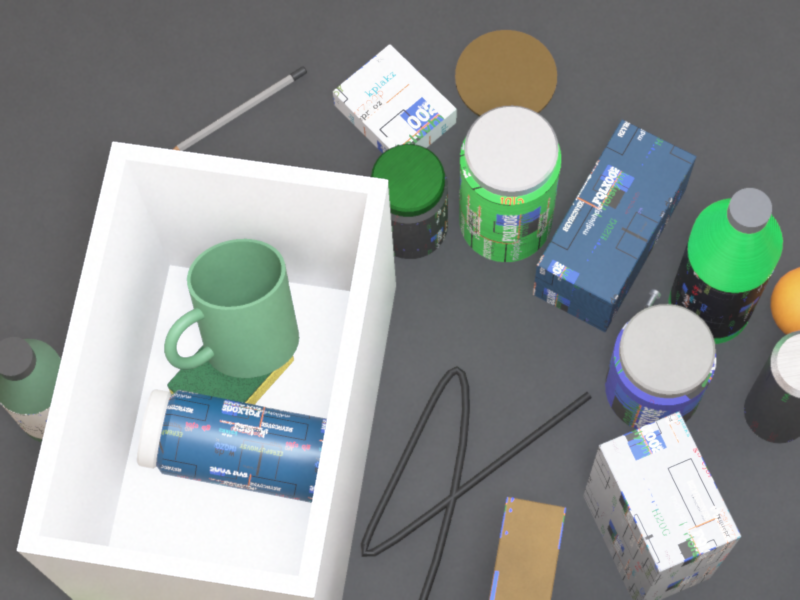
Q1. What's the depth to the pencil near [241, 109], in m? Answer in a sentence.
A1. The estimated depth of the pencil near [241, 109] from the camera is 1.52 m.

Q2. The bottle near [28, 382] vs point [83, 59]: is the first one farther from the camera? Yes or no?
A2. No

Q3. Work out how far the box near [613, 225] is from the camera's viewpoint. Measure in m. Answer in a sentence.
A3. The box near [613, 225] appears at a camera distance of 1.40 m.

